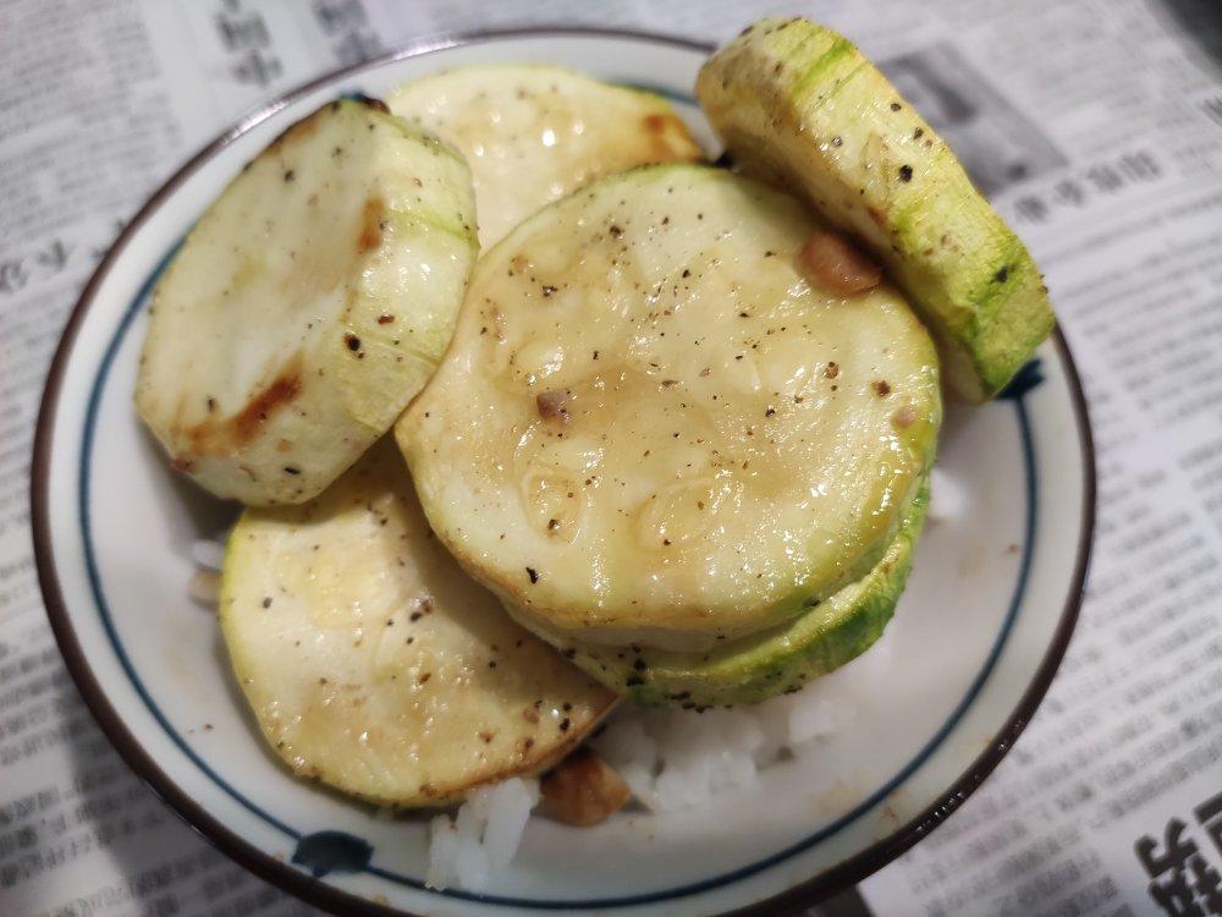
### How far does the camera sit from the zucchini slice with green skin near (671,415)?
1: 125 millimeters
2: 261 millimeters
1

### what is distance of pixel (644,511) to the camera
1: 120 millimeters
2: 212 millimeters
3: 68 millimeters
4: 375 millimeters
1

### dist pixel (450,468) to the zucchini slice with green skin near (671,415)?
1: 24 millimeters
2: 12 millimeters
1

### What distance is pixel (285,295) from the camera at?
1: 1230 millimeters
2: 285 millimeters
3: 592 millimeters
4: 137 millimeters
4

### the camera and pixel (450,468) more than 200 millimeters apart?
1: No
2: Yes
1

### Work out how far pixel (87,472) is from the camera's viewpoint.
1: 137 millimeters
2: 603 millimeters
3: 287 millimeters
1

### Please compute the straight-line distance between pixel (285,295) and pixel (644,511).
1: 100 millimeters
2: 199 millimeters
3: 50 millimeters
3

